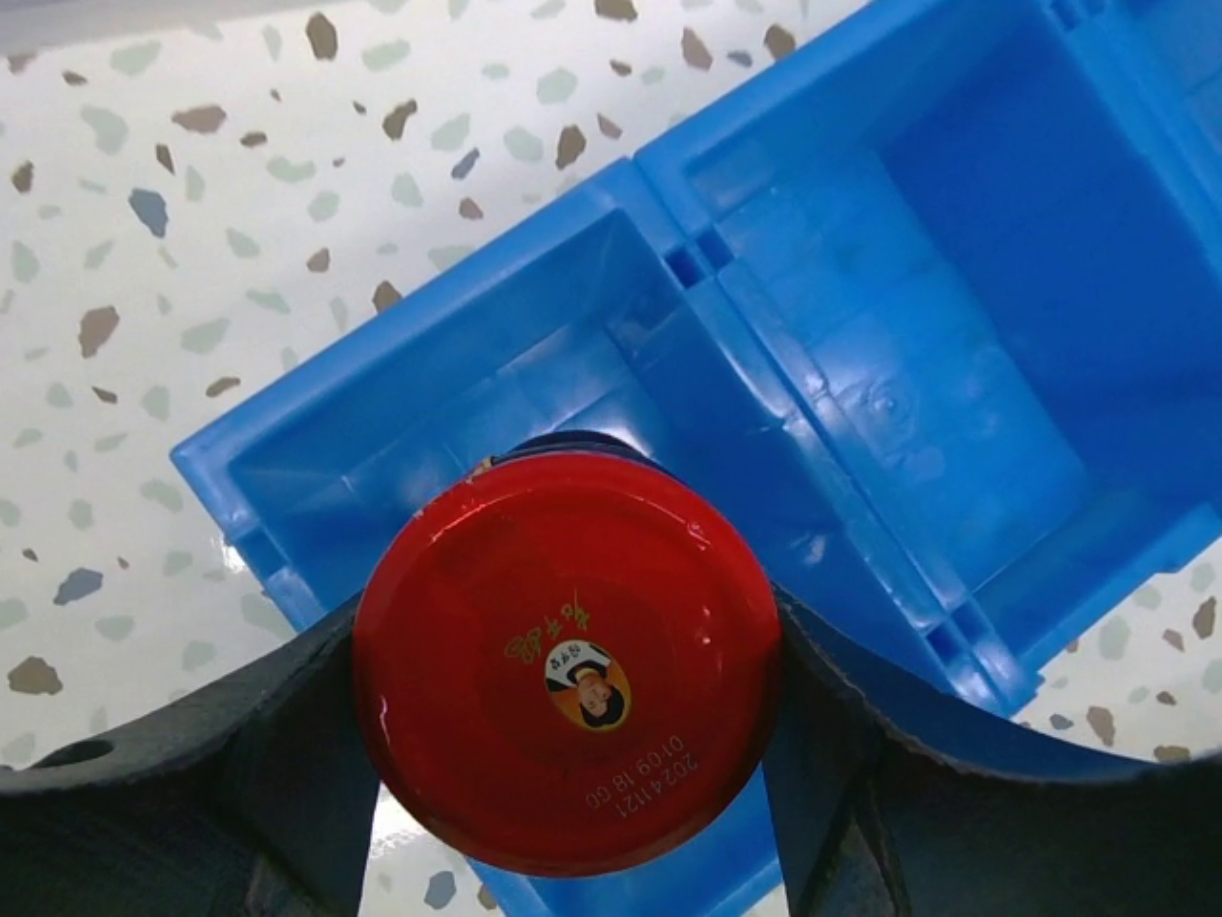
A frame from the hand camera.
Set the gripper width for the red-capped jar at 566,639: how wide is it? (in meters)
0.063
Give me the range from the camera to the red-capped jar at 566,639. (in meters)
0.108
